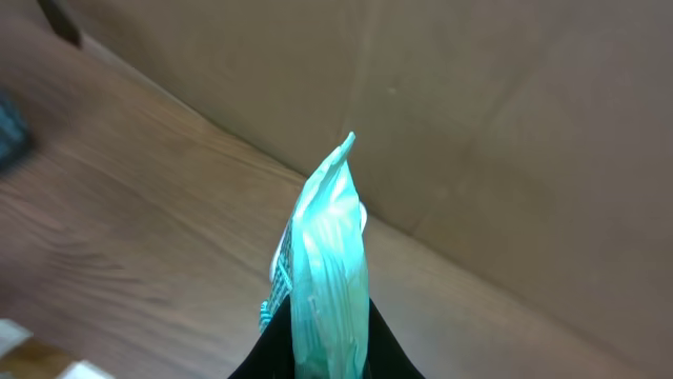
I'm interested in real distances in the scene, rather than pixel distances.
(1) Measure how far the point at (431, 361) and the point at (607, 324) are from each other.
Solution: around 22.1 cm
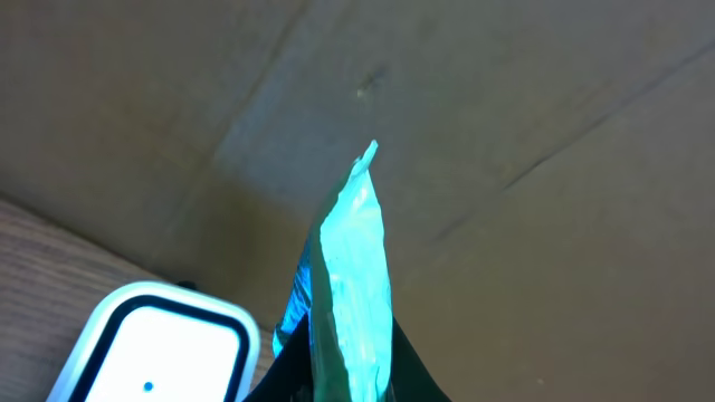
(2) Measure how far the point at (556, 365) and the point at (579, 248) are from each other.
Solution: around 14.2 cm
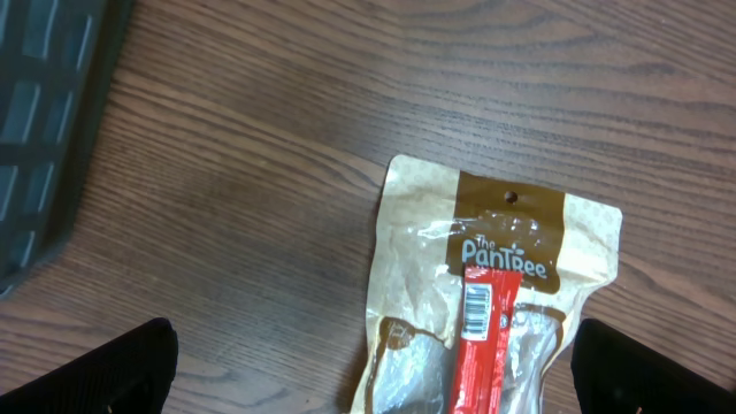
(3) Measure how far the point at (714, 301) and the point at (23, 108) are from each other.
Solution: around 40.4 cm
